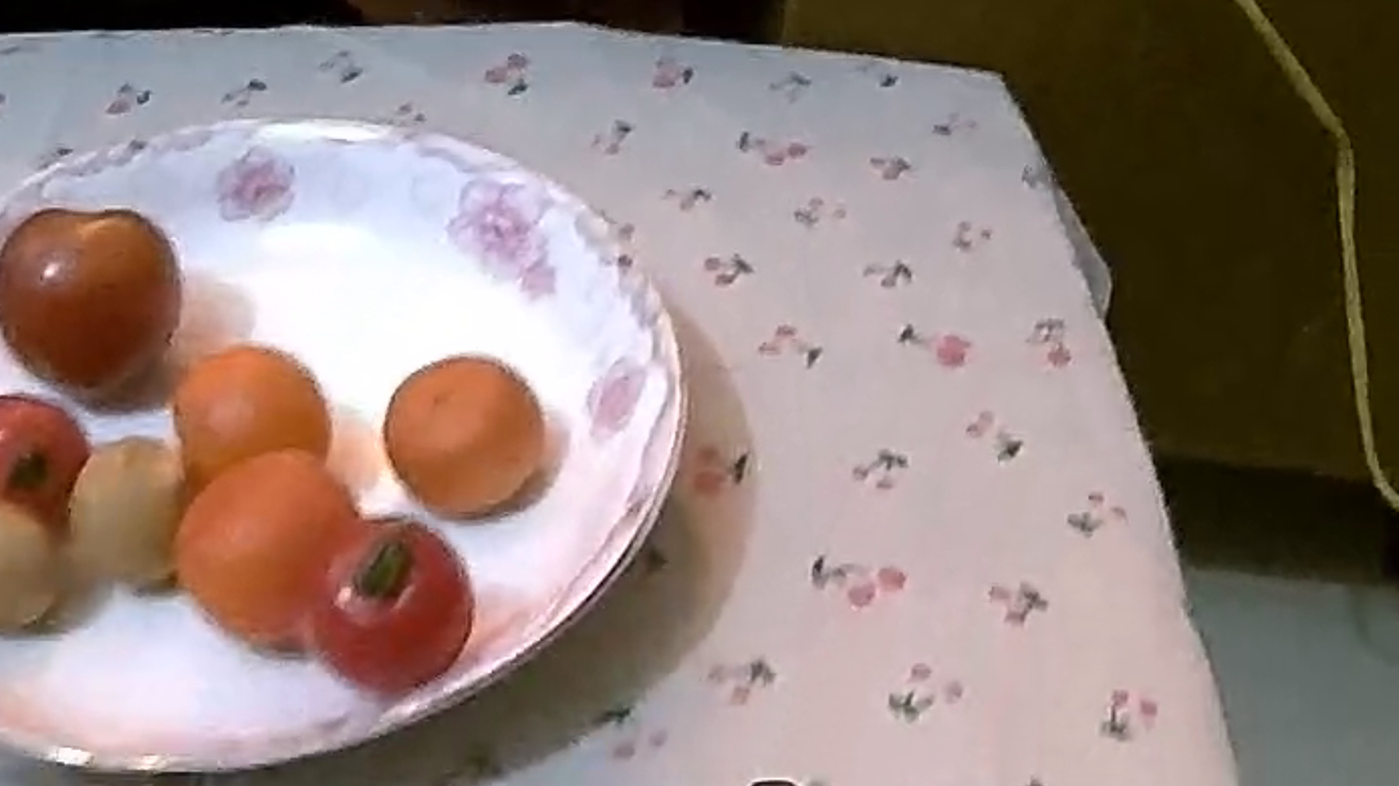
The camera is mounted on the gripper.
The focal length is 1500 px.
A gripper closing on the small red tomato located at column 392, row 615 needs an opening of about 2.5 cm.
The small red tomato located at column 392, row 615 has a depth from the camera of 23.3 cm.
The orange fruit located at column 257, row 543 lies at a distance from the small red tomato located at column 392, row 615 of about 3.6 cm.
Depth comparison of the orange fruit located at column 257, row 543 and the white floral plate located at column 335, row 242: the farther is the white floral plate.
